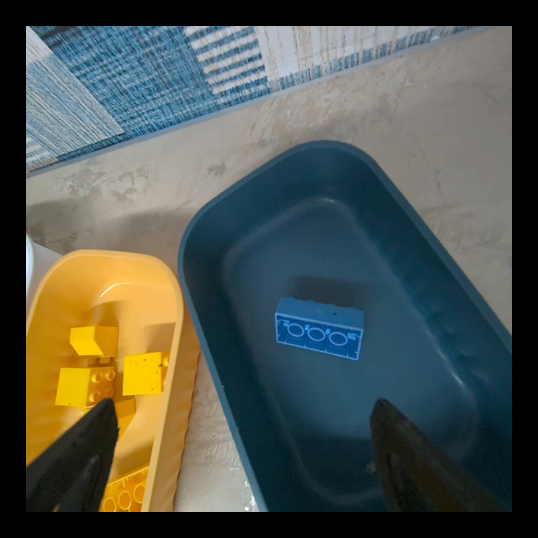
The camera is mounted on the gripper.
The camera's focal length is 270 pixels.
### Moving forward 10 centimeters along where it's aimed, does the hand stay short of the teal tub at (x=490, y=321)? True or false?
False.

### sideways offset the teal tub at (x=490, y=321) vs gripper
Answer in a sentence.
To be in line with the teal tub at (x=490, y=321), the fingertips should slide 13 centimeters right.

